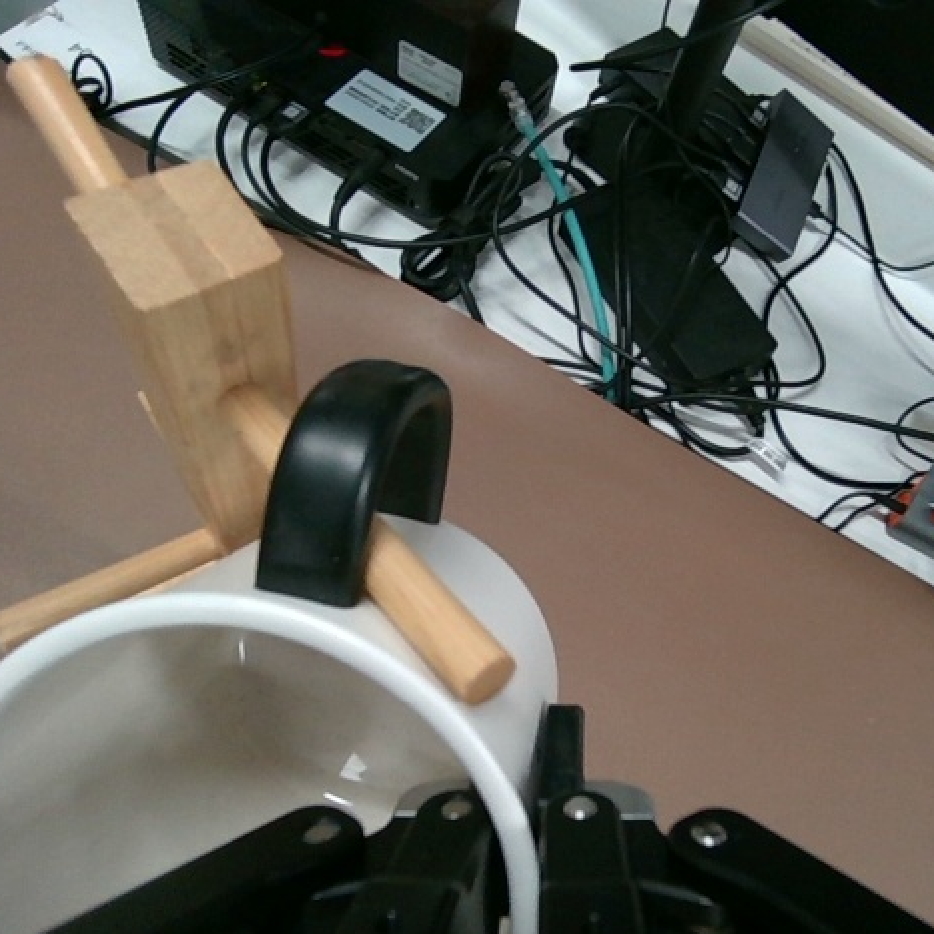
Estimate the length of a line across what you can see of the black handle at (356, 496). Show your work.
Physical size ≈ 4.0 cm
Edges: (335, 603), (383, 362)
Apparent size = √((383 - 335)² + (603 - 362)²) = 246 px
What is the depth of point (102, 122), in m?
0.550
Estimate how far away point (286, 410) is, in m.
0.153
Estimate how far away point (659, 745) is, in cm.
44.9
